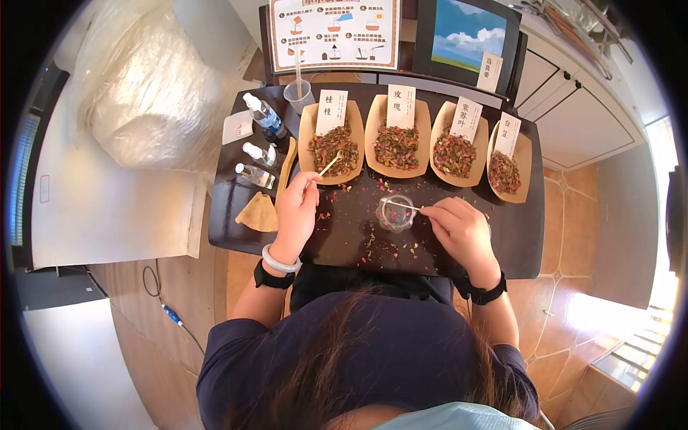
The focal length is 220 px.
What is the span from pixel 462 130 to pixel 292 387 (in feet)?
1.63

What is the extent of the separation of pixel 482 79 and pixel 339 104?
0.35 m

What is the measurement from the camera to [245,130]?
43.4cm

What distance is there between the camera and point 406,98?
0.38 metres

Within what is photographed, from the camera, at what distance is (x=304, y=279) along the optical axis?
45.7 centimetres

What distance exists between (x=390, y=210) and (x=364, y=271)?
122 mm

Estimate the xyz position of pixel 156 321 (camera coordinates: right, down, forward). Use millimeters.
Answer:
(-1491, 774, 1078)

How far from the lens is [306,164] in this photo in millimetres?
403

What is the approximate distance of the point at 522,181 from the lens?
1.199ft

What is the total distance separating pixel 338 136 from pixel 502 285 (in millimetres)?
395

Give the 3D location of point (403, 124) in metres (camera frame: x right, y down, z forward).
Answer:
(0.110, -0.195, 0.401)

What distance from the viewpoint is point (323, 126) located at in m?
0.41

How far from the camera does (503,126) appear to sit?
13.85 inches

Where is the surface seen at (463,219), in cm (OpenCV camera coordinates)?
(15.1, -0.3, 26.1)

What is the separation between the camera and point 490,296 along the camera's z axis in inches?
10.83

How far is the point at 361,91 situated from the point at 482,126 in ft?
0.88

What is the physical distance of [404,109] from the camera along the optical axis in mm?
388

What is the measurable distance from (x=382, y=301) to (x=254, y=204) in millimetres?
316
